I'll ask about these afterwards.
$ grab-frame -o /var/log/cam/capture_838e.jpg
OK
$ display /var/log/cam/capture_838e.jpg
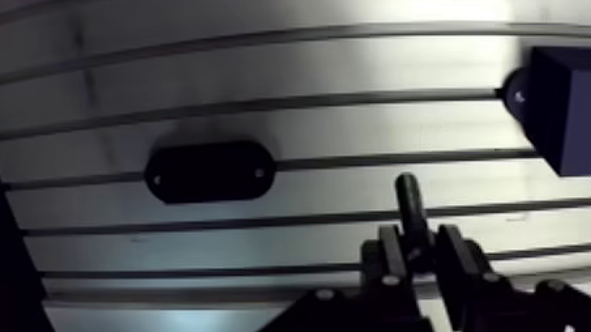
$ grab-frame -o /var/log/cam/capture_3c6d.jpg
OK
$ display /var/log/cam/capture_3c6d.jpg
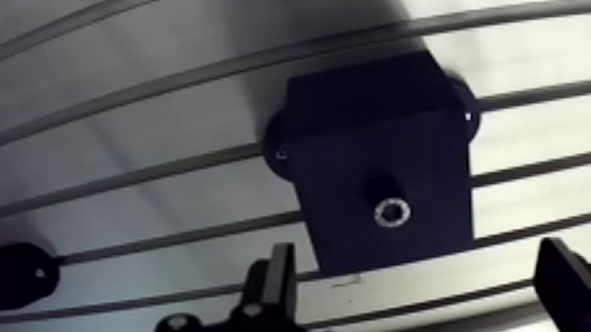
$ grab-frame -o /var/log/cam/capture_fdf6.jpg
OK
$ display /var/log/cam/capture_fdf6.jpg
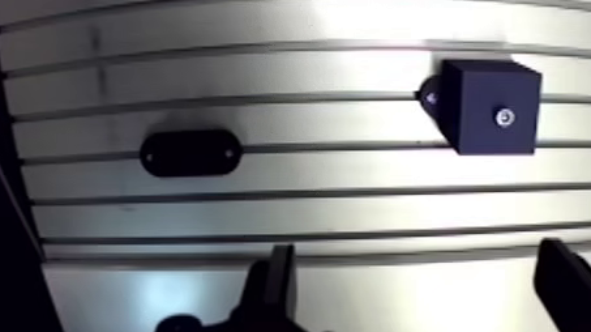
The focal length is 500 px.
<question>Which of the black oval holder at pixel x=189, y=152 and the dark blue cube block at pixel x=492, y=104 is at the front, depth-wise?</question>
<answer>Looks like the dark blue cube block.</answer>
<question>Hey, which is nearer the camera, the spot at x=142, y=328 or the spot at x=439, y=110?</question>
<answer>Closer: the spot at x=439, y=110</answer>
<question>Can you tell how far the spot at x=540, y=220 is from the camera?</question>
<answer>Roughly 515 mm.</answer>
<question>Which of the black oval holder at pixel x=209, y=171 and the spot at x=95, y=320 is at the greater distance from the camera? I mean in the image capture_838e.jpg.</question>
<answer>The spot at x=95, y=320 is the farther one.</answer>
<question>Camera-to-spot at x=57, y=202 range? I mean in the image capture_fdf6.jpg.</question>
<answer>It's about 528 mm away.</answer>
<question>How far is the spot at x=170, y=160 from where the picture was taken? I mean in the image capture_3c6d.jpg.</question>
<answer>The depth is 283 mm.</answer>
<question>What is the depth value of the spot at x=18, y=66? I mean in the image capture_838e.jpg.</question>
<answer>It's roughly 360 mm from the lens.</answer>
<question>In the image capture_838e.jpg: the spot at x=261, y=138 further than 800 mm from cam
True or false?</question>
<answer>False</answer>
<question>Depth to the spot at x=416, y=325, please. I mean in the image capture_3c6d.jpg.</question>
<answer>355 mm or so.</answer>
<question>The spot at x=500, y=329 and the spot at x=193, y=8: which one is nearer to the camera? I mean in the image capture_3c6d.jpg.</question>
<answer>The spot at x=193, y=8, it seems.</answer>
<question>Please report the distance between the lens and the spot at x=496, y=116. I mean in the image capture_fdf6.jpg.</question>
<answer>I'd estimate 398 mm.</answer>
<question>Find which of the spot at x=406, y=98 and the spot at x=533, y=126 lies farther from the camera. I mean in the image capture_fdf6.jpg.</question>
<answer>The spot at x=406, y=98.</answer>
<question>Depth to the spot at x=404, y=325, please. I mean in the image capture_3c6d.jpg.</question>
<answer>Maybe 355 mm.</answer>
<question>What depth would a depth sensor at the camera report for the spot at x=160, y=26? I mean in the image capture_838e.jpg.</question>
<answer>Close to 344 mm.</answer>
